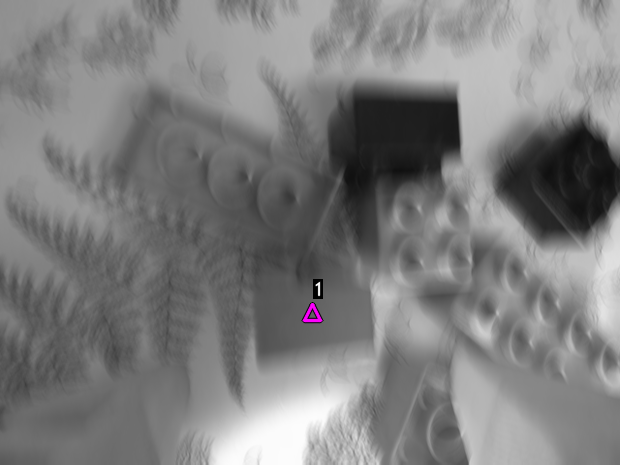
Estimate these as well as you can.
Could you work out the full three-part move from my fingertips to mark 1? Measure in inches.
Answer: 0.1 inches to the left, then 0.4 inches up, then 0.4 inches forward.
